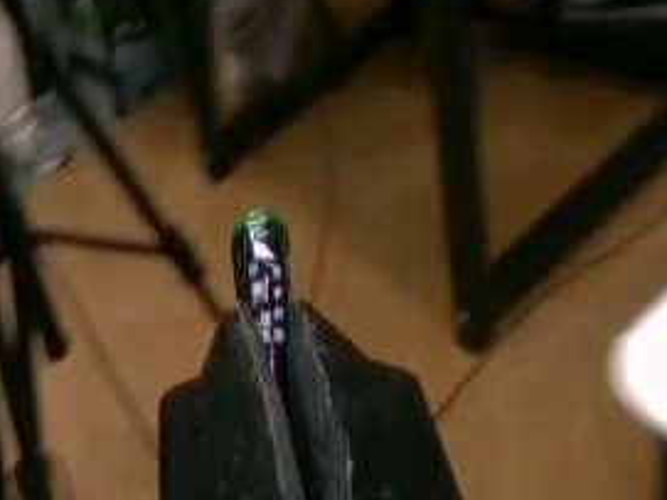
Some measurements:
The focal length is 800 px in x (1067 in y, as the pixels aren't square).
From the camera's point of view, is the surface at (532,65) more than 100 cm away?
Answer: Yep
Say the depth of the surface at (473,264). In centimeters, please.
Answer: Roughly 146.9 cm.
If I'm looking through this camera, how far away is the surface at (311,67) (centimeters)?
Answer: The depth is 232.0 cm.
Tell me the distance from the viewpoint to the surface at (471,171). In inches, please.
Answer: I'd say 55.1 in.
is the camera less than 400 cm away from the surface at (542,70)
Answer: Yep
